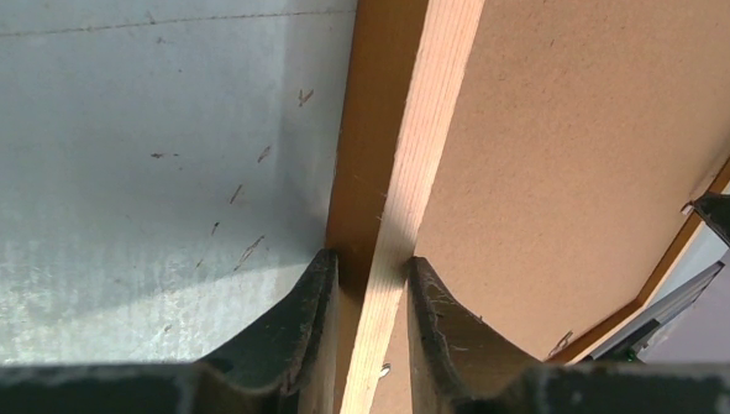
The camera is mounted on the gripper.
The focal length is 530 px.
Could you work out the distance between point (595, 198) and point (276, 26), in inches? 7.3 inches.
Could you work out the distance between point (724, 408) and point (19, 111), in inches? 3.7 inches.
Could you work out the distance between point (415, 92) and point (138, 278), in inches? 2.8 inches.
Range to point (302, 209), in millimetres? 135 millimetres.
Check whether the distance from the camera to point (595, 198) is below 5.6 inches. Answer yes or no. No.
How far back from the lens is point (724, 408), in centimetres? 3.1 centimetres.
